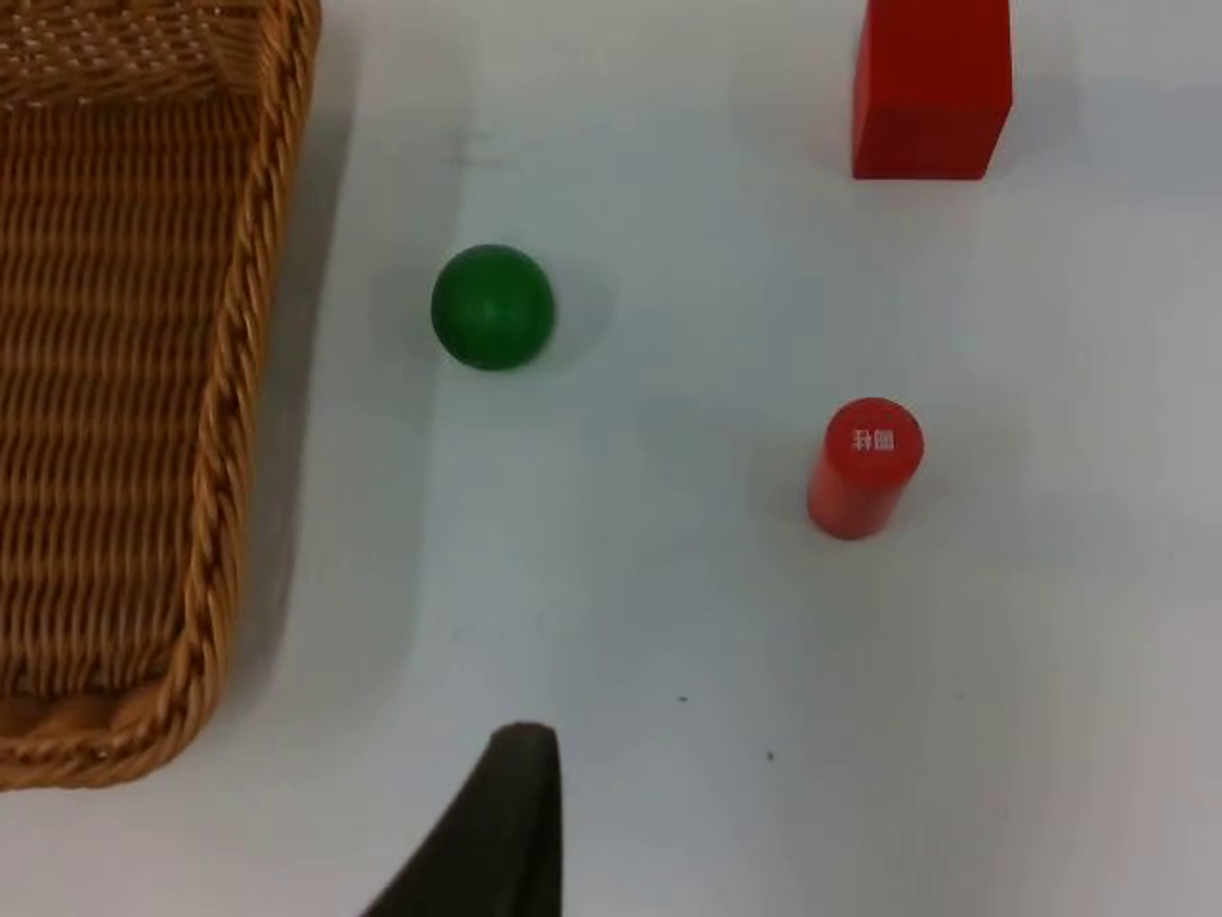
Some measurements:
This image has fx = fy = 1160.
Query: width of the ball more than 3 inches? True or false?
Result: False.
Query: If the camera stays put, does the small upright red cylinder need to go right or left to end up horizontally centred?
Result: Left.
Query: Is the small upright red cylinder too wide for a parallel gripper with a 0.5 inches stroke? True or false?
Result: True.
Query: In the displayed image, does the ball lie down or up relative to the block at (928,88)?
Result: Down.
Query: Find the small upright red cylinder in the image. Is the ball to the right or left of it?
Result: Left.
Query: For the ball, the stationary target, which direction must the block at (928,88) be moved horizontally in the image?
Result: Left.
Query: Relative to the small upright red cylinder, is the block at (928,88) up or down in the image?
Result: Up.
